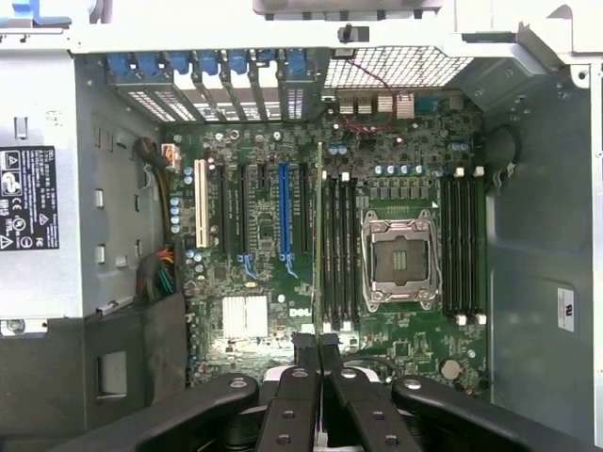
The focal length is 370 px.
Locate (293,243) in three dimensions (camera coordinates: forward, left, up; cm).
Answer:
(37.8, 0.7, -1.3)

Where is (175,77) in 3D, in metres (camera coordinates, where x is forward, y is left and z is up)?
(0.268, 0.091, 0.111)

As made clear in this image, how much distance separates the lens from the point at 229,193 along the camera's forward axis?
0.376 metres

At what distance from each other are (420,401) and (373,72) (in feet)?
0.902

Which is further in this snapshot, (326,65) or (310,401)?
(326,65)

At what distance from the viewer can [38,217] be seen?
228 millimetres

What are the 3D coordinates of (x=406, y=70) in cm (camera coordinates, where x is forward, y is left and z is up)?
(30.1, -8.6, 13.1)

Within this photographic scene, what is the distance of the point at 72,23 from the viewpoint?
0.254m

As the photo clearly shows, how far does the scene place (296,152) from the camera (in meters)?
0.377

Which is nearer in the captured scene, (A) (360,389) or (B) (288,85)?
(A) (360,389)

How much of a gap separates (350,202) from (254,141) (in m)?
0.115

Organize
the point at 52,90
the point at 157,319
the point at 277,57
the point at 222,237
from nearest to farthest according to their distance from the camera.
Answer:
the point at 52,90 → the point at 277,57 → the point at 157,319 → the point at 222,237

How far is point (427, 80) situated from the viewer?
325 mm

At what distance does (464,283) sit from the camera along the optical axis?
0.379m

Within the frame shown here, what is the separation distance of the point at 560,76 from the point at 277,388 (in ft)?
0.887

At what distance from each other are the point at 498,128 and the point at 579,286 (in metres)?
0.164

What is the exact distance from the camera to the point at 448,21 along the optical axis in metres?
0.396

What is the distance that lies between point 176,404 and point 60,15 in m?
0.289

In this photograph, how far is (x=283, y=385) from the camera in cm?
10.1

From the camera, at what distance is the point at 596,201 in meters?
0.232

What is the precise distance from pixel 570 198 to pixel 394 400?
0.239 m

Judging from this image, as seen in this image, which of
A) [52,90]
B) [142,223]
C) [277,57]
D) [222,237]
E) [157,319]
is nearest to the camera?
[52,90]

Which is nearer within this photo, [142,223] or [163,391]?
[163,391]
